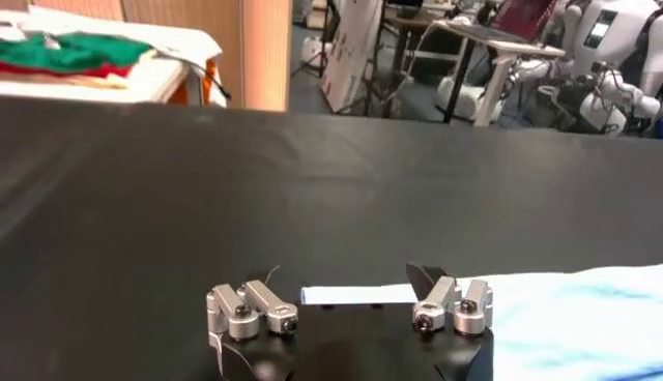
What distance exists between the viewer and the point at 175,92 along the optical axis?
0.997 meters

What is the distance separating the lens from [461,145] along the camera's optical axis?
54.2 cm

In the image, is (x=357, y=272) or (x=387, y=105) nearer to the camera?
(x=357, y=272)

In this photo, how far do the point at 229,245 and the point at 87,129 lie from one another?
0.962ft

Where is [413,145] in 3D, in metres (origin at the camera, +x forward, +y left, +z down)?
(0.522, -0.125, -0.070)

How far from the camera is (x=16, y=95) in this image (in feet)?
1.624

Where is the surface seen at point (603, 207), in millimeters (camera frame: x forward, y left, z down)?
(441, -356, 21)

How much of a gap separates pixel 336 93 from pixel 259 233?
262.3 centimetres

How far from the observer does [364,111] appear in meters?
2.460

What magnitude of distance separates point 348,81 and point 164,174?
93.51 inches

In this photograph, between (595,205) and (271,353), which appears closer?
(271,353)

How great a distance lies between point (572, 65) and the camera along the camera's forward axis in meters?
1.790

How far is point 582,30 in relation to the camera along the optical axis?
174.5 centimetres

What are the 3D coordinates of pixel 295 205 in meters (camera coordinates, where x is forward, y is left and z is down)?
(0.367, 0.039, 0.015)

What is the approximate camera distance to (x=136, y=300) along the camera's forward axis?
250 mm

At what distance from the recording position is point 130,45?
2.234 ft

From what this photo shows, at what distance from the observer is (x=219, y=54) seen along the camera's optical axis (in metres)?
1.044

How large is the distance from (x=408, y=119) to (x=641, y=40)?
153.2cm

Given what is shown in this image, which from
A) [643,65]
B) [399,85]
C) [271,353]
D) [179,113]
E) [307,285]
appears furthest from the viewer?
[399,85]

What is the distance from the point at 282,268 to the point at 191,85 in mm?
926

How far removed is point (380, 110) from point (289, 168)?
214.2 centimetres

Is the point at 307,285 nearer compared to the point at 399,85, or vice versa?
the point at 307,285

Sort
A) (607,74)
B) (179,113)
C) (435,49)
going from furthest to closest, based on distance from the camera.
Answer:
(435,49), (607,74), (179,113)
